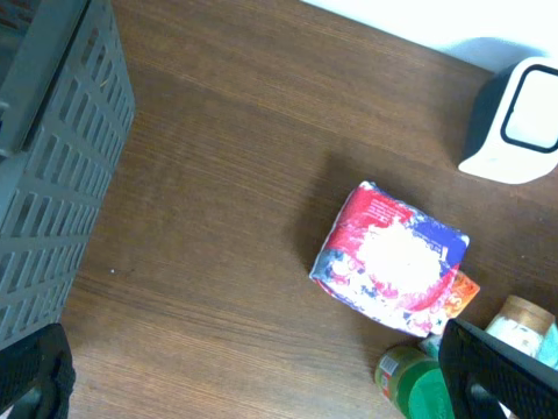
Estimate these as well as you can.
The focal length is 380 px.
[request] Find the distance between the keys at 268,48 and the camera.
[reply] no keys in view
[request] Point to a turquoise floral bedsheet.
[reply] no turquoise floral bedsheet visible
[request] I'd like the distance from the camera to the grey basket at 23,199.
[reply] 19.9 centimetres
